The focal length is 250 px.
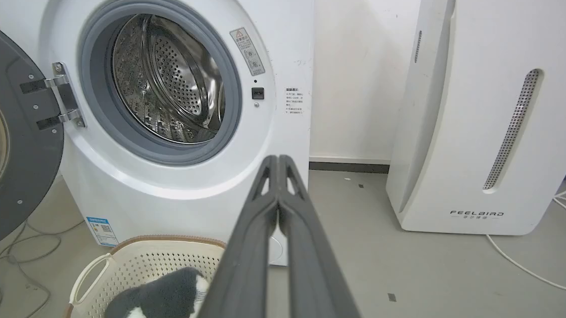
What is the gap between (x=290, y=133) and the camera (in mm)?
456

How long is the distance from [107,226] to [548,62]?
1.087 m

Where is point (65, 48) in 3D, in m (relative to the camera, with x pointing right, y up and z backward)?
(-0.424, 0.214, -0.441)

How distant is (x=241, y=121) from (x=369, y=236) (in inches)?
21.61

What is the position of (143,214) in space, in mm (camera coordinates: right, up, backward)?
(-351, -140, -607)

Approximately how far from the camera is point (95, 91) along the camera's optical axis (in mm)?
485

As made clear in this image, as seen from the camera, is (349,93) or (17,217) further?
(349,93)

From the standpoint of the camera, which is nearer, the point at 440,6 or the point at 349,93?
the point at 440,6

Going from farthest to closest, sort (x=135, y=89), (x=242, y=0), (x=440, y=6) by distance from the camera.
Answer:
(x=135, y=89) > (x=440, y=6) > (x=242, y=0)

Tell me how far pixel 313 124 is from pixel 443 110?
19.29 inches

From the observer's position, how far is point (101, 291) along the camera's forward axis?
1.640 ft

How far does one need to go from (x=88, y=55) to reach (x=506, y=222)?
1.107m

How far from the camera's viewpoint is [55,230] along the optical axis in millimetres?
799

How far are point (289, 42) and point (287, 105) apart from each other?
0.334 feet

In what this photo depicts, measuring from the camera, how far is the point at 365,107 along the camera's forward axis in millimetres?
924

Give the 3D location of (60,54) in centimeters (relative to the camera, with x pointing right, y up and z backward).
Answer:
(-44.0, 20.7, -44.7)

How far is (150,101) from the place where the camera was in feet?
2.587

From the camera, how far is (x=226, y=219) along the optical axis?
0.580 meters

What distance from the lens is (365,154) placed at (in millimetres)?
1019

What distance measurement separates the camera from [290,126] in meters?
0.450

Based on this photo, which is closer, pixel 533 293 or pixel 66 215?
pixel 533 293

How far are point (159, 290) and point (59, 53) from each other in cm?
51.2

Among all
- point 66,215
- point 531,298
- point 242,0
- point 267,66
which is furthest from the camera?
point 66,215
